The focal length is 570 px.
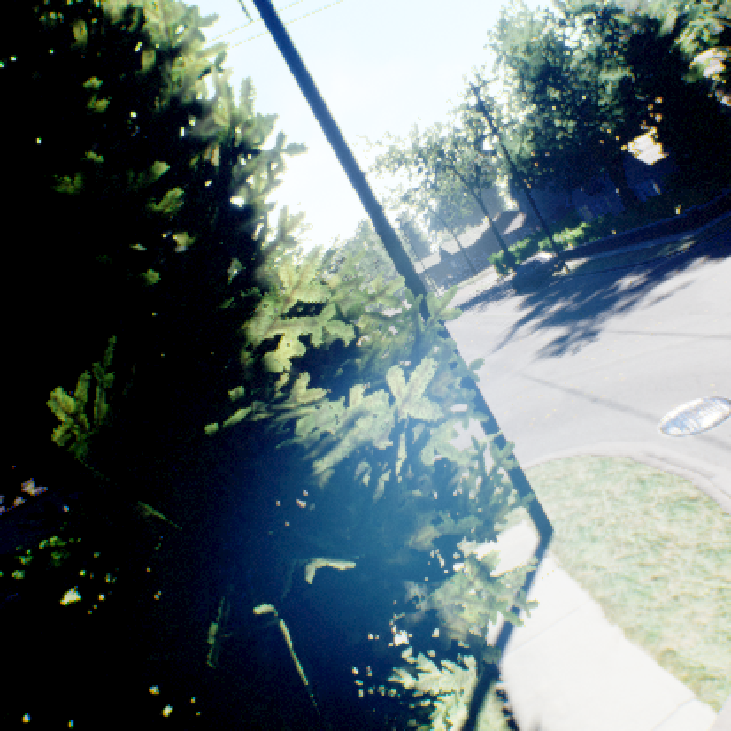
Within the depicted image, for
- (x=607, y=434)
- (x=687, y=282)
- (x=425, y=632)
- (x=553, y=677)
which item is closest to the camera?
(x=425, y=632)

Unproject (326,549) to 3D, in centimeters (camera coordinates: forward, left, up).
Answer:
(358, 20, -108)

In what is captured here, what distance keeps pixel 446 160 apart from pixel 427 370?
55.2 meters

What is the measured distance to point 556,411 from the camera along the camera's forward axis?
11852 mm

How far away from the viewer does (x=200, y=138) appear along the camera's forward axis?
4971 millimetres

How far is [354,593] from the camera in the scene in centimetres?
390

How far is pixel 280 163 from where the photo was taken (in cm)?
485

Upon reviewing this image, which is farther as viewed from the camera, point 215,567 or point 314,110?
point 314,110

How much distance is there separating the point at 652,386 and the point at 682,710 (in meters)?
6.98

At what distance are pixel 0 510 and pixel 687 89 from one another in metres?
34.0

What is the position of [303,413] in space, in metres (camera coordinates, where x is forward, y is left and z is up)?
(4.16, 0.41, -0.32)

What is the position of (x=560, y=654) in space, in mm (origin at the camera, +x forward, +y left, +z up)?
(5613, -1912, -2754)

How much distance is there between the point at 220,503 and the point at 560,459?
6784 millimetres

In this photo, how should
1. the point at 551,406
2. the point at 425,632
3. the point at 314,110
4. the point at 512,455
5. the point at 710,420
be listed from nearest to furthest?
the point at 425,632 → the point at 314,110 → the point at 512,455 → the point at 710,420 → the point at 551,406

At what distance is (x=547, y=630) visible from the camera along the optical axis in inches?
236

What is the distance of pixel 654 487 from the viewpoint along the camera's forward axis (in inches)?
281

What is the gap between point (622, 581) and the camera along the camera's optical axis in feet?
19.6

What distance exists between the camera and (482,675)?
19.7 ft

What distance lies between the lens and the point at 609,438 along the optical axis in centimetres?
932

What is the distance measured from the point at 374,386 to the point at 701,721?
11.3 feet

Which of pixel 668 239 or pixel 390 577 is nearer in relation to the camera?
pixel 390 577

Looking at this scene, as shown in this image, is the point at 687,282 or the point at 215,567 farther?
the point at 687,282

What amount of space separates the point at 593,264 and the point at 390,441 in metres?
28.1
